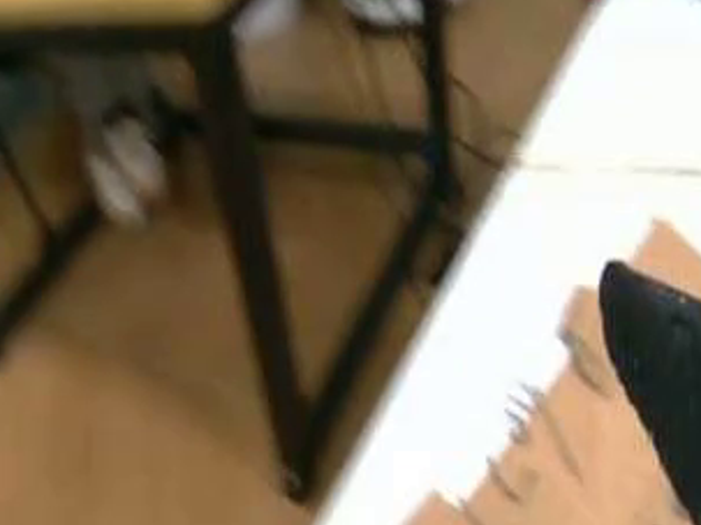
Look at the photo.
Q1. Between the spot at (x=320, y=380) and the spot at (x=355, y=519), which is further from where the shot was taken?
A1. spot at (x=320, y=380)

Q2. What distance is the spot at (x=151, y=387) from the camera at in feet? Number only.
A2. 5.2

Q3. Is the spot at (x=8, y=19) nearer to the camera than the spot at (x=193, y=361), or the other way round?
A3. spot at (x=8, y=19)

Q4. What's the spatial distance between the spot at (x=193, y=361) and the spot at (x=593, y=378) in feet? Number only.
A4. 4.6

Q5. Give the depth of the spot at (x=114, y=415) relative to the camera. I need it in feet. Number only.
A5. 5.1

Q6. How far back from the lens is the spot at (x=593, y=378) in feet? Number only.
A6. 0.9

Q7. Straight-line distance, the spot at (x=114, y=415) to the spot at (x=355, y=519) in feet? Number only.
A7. 4.3

